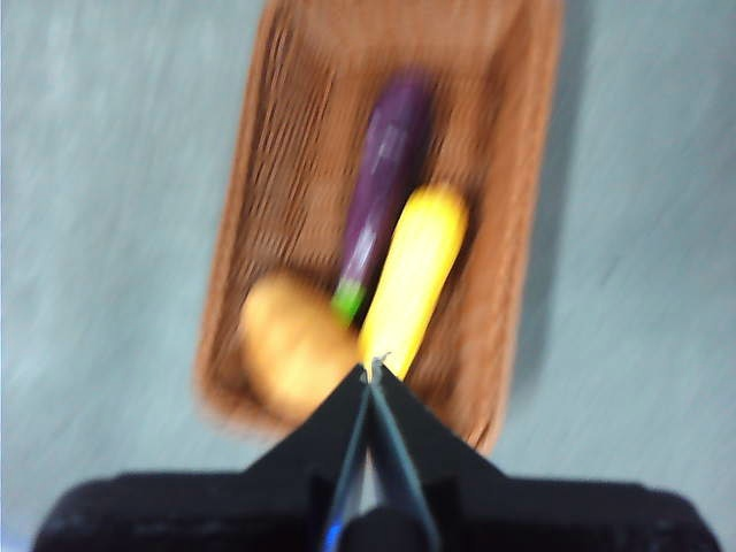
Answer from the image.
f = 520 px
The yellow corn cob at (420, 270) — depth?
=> 309 millimeters
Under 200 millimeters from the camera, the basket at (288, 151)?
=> no
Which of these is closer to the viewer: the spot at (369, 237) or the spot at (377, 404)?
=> the spot at (377, 404)
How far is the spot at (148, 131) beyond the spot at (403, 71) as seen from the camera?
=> 59 millimeters
